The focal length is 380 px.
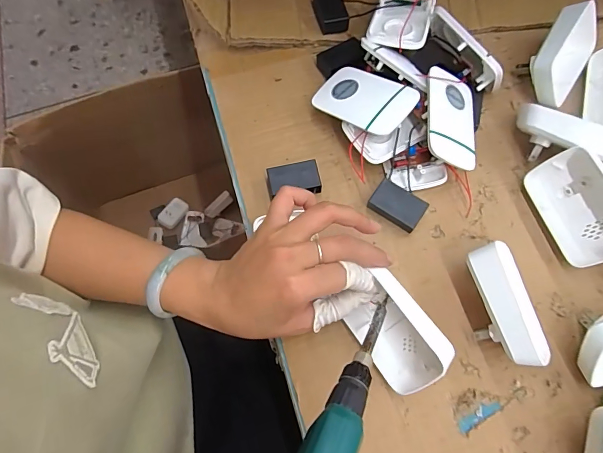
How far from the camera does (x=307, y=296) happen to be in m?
0.253

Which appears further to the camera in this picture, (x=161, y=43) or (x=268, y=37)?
(x=161, y=43)

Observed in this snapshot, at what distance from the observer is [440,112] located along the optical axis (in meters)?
0.342

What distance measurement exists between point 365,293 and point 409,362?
2.81 inches

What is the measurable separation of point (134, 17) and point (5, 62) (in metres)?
0.492

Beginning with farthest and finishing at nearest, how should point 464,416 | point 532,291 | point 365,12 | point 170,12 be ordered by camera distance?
point 170,12 → point 365,12 → point 532,291 → point 464,416

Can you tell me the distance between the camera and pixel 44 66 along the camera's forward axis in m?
1.385

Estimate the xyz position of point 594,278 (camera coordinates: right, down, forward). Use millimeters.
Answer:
(259, 45, 334)

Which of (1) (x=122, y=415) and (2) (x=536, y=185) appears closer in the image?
(1) (x=122, y=415)

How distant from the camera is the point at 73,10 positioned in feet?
4.745

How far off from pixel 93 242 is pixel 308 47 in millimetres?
299

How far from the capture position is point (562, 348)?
31.8cm

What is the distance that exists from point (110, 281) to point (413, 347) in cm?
25.4

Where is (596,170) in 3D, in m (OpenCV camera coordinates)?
(0.258, -0.049, 0.331)

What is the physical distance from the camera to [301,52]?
1.386ft

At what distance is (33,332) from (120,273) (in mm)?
110

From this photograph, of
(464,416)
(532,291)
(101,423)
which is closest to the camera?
(101,423)

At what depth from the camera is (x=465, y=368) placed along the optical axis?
1.031ft

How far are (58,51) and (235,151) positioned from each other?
1.427 m

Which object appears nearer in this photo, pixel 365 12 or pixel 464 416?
pixel 464 416

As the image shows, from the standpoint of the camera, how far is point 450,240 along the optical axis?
350 millimetres

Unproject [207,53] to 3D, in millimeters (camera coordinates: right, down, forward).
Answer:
(-106, -193, 425)

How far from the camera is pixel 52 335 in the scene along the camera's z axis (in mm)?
210
